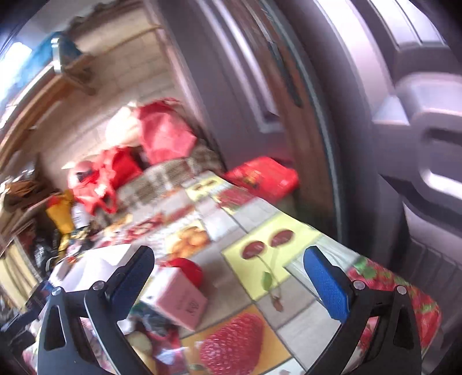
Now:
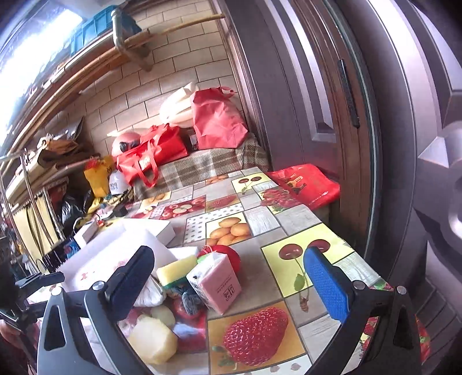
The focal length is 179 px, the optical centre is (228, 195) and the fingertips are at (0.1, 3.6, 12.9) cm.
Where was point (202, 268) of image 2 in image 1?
[157, 287]
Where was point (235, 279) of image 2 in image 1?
[197, 291]
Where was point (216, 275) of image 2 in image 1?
[172, 292]
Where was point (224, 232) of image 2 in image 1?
[183, 244]
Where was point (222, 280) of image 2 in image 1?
[180, 295]
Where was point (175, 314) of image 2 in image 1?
[150, 337]
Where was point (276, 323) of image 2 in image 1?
[252, 330]
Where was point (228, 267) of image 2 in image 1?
[184, 280]
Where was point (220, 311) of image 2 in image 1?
[190, 328]
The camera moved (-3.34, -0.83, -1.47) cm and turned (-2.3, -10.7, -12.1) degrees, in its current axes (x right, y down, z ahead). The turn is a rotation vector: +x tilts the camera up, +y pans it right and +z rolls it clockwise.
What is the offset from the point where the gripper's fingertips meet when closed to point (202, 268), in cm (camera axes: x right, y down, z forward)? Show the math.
Same point in image 1: (157, 287)
Lens distortion: too large to triangulate
Depth by eye ~ 18.5 cm
Right of the camera ~ -2.9 cm
Down from the camera ~ 8.2 cm
From the fingertips = (right, down, depth) - fingertips = (-2.9, 8.2, 18.5) - (0.1, 3.6, 12.9) = (-3.0, 4.6, 5.6) cm
If I closed now, would that point be between the fingertips? no
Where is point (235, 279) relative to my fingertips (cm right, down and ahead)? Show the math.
Same point in image 1: (197, 291)
Lens distortion: too large to triangulate
Depth by eye ~ 20.7 cm
Right of the camera ~ 0.9 cm
Down from the camera ~ 10.6 cm
From the fingertips = (right, down, depth) - fingertips = (0.9, 10.6, 20.7) - (0.1, 3.6, 12.9) = (0.8, 7.0, 7.8) cm
If I closed now, would that point be between the fingertips? no
